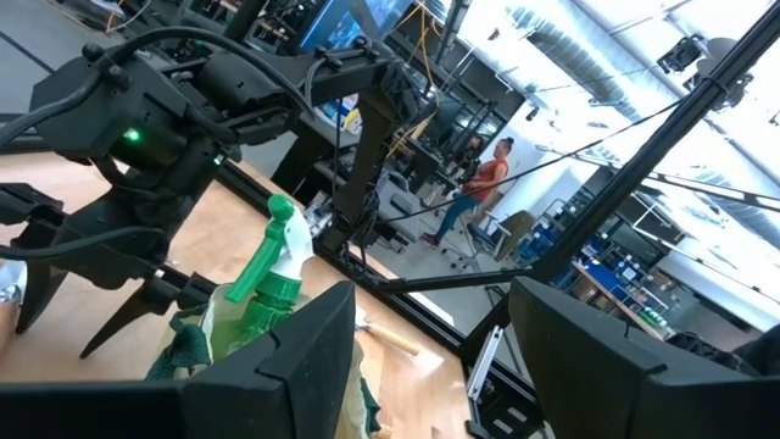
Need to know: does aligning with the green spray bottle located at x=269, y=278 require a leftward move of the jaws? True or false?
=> True
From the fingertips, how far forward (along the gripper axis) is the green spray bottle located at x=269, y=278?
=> 153 millimetres
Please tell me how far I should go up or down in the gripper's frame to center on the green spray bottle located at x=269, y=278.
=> Down by 77 millimetres
